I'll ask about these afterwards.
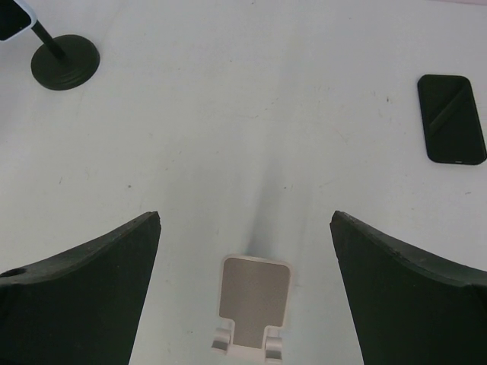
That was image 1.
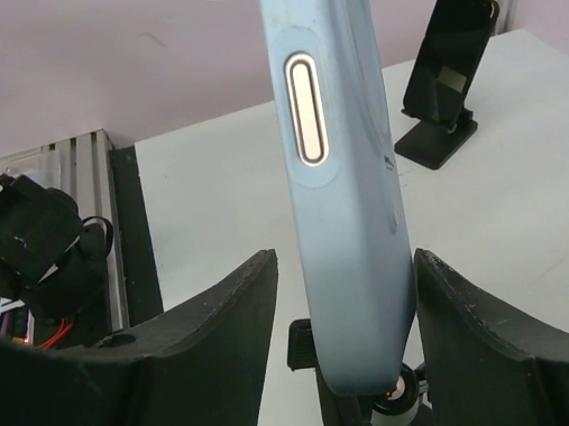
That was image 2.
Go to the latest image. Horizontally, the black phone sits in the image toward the right.
